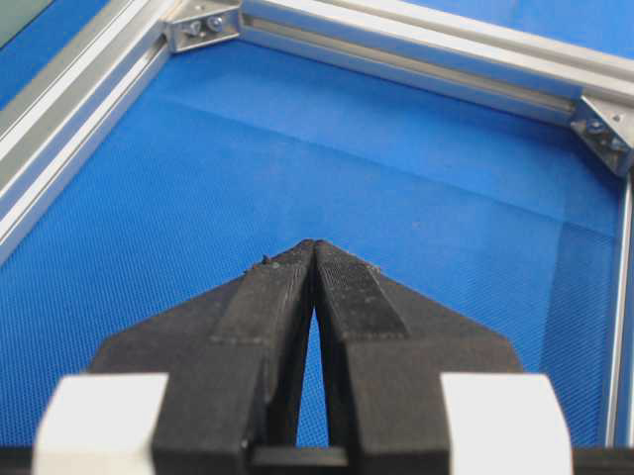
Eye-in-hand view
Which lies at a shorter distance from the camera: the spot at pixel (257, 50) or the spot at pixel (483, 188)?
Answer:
the spot at pixel (483, 188)
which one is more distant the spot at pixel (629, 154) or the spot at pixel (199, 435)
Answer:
the spot at pixel (629, 154)
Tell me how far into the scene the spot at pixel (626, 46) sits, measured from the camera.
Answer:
34.1 centimeters
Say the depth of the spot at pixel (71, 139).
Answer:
26.3 centimeters
